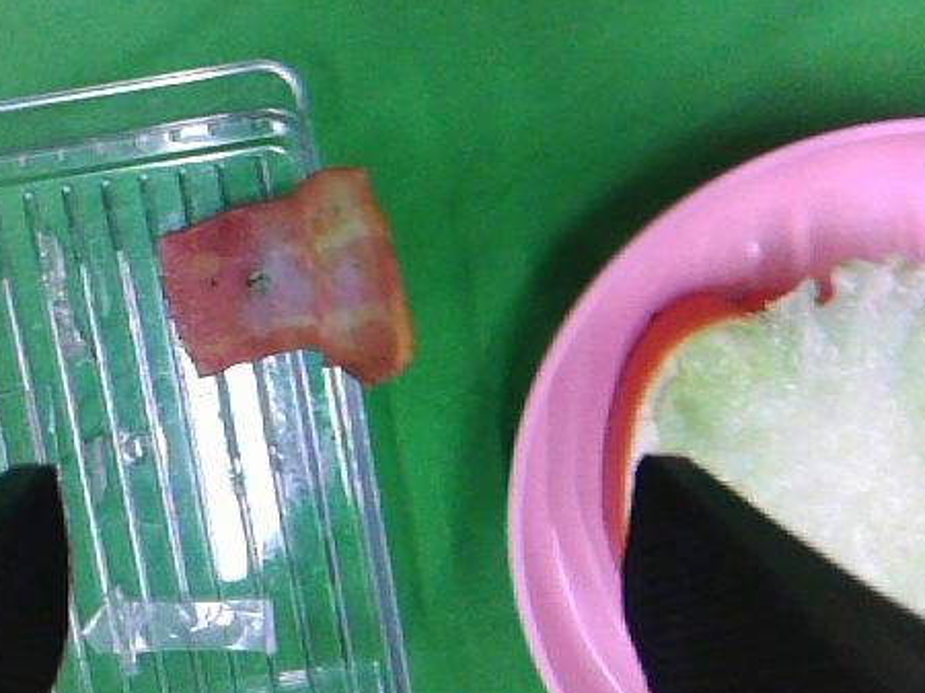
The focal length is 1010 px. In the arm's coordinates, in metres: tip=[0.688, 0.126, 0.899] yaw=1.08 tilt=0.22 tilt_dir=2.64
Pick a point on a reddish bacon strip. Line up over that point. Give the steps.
Reddish bacon strip: pixel (286, 274)
Going straight down, the gripper lands at: (333, 351)
Error right in the picture ≈ -0.012 m
Error up in the picture ≈ 0.006 m
Picture right, in the arm's axes = (cos(yaw), sin(yaw)) = (cos(1.08), sin(1.08)) = (0.471, 0.882)
Picture up, in the arm's axes = (-sin(yaw), cos(yaw)) = (-0.882, 0.471)
Move = error right × picture right + error up × picture up = -0.012 × (0.471, 0.882) + 0.006 × (-0.882, 0.471) = (-0.011, -0.008) m
Goal = tip + move = (0.688, 0.126) + (-0.011, -0.008) = (0.677, 0.118) m
Length of the move = √((-0.011)² + (-0.008)²) = 0.014 m
Lined up before the move (within 0.02 m)? 0.014 < 0.02, so yes
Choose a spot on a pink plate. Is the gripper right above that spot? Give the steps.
Pink plate: pixel (911, 188)
Going straight down, the gripper lands at: (333, 351)
Error right in the picture ≈ 0.147 m
Error up in the picture ≈ 0.034 m
Picture right, in the arm's axes = (cos(yaw), sin(yaw)) = (cos(1.08), sin(1.08)) = (0.471, 0.882)
Picture up, in the arm's axes = (-sin(yaw), cos(yaw)) = (-0.882, 0.471)
Move = error right × picture right + error up × picture up = 0.147 × (0.471, 0.882) + 0.034 × (-0.882, 0.471) = (0.039, 0.146) m
Goal = tip + move = (0.688, 0.126) + (0.039, 0.146) = (0.727, 0.272) m
Length of the move = √(0.039² + 0.146²) = 0.151 m
Lined up (within 0.02 m)? 0.151 ≥ 0.02, so no
